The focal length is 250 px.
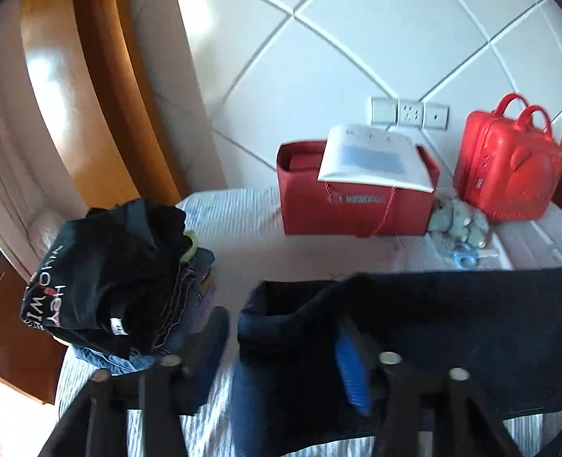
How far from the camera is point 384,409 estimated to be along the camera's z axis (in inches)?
2.02

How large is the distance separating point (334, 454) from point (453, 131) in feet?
2.86

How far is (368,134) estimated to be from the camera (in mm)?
442

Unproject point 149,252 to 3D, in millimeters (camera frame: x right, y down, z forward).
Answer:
(-174, 29, 295)

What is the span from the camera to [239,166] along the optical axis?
80.6 centimetres

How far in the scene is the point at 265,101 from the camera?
659 millimetres

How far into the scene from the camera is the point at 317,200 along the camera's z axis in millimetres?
418

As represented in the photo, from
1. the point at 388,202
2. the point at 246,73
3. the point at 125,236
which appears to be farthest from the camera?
the point at 246,73

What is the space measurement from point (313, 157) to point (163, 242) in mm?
317

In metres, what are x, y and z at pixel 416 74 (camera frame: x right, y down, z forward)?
(0.387, -0.452, 0.534)

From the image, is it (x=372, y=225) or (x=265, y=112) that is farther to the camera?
(x=265, y=112)

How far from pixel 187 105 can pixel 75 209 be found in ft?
3.13

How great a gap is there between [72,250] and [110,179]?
532mm

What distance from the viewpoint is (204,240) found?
51.9cm

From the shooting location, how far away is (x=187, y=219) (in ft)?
1.94

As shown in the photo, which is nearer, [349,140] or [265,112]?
[349,140]

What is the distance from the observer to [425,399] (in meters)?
0.05

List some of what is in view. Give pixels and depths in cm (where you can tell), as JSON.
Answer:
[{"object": "grey plush toy", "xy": [457, 224], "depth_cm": 39.9}, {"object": "red paper bag", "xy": [352, 192], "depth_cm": 39.4}, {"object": "white striped bed", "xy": [248, 233], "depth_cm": 51.5}, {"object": "red bear case", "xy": [506, 164]}]
